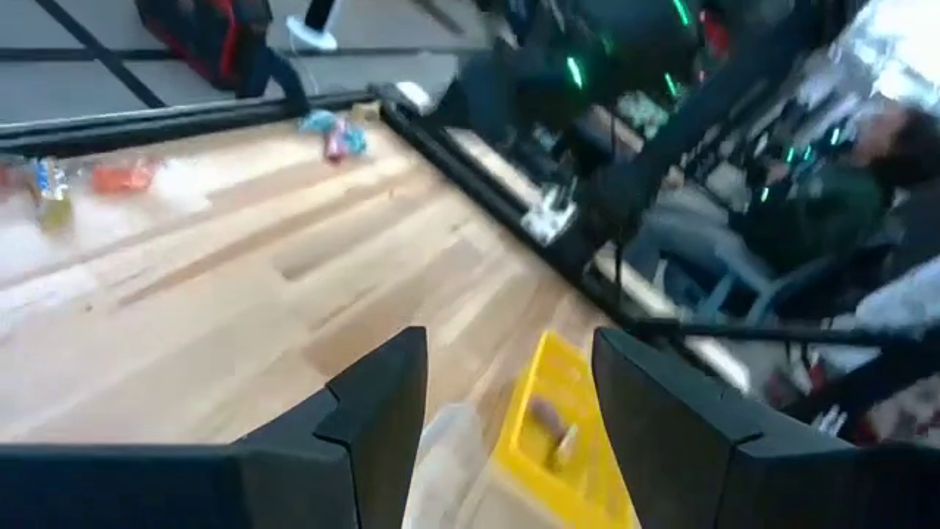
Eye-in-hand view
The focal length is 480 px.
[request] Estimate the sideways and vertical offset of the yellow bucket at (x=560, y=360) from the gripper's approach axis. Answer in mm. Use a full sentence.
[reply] The alignment correction needed for the yellow bucket at (x=560, y=360) in the tool frame is 73 mm to the right and 186 mm down.
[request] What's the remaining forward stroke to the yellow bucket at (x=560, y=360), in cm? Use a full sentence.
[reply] To be level with the yellow bucket at (x=560, y=360), the gripper must still advance 30.7 cm.
